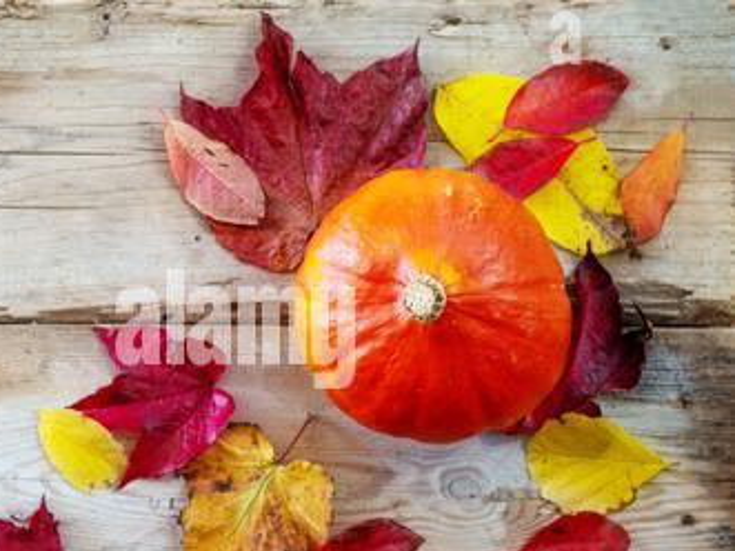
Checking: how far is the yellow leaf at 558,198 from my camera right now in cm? Around 103.5 centimetres.
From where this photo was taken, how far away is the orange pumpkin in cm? Around 92.4 centimetres.
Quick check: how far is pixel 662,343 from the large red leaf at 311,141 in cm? Around 25.4 centimetres.
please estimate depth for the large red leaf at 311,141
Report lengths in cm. Around 101.8 centimetres.
